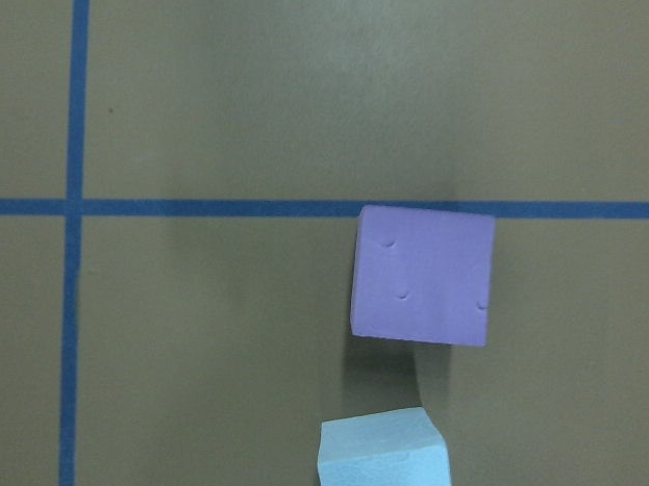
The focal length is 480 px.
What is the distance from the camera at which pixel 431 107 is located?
28.4cm

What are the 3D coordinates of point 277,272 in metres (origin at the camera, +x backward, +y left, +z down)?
(-0.280, 0.027, 0.017)

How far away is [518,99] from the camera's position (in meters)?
0.284

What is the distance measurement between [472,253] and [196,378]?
0.169 m

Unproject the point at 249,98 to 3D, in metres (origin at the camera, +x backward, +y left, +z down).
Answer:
(-0.285, 0.044, -0.086)

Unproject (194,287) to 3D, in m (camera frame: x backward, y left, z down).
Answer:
(-0.280, 0.076, 0.026)

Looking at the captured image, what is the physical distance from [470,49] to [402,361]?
0.616 ft

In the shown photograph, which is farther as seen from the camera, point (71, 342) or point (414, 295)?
point (71, 342)

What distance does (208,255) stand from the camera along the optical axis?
281 mm

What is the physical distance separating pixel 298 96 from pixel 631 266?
0.714 ft

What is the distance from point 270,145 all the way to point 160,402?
0.531 ft

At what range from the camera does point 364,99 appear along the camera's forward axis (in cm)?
28.4

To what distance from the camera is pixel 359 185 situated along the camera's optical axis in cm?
28.2

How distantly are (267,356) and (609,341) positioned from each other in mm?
197

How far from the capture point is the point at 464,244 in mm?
220

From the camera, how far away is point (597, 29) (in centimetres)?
28.6

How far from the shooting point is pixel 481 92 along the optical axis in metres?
0.284

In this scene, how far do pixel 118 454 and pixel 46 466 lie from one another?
0.042m

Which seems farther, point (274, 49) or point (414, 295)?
point (274, 49)

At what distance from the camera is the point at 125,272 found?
281mm

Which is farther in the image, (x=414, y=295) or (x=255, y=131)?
(x=255, y=131)
